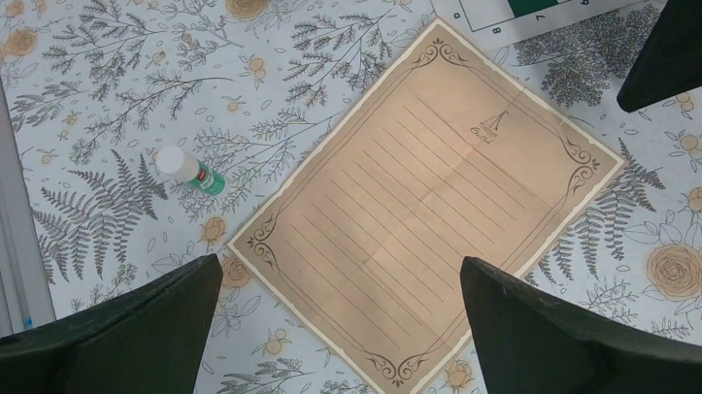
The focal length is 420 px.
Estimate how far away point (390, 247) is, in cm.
32.0
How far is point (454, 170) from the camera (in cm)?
32.7
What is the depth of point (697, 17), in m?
0.215
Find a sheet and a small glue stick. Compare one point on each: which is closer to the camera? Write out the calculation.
Sheet: at (453, 173), depth ≈ 32.7 cm
Small glue stick: at (176, 163), depth ≈ 26.7 cm
Comparison: 26.7 < 32.7
Answer: small glue stick
